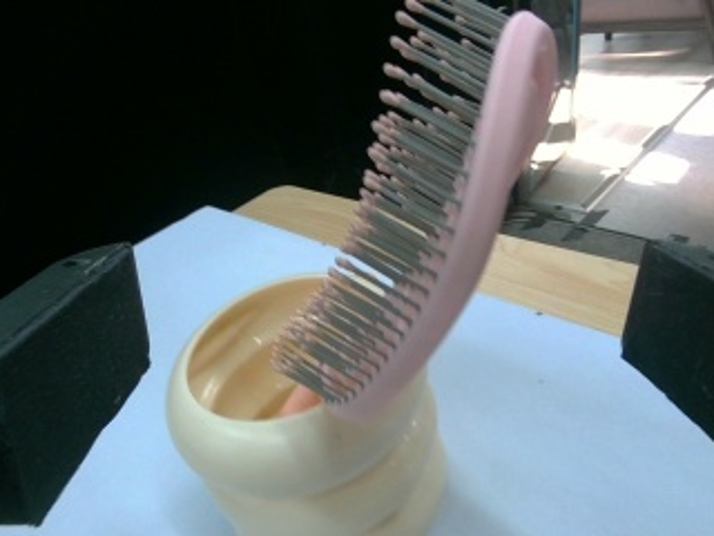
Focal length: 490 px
[request] Between pixel (489, 300) and the holder near (302, 458), what's closest to the camera?
[reply] The holder near (302, 458).
[request] Depth to pixel (273, 340), please.
[reply] ~22.7 centimeters.
[request] what depth is pixel (315, 85) at
[reply] ~113.1 centimeters.
[request] What's the distance from my viewpoint to pixel (447, 358)?
[reply] ~29.7 centimeters.
[request] Compute the depth of pixel (282, 190) in camera coordinates.
[reply] ~60.4 centimeters.
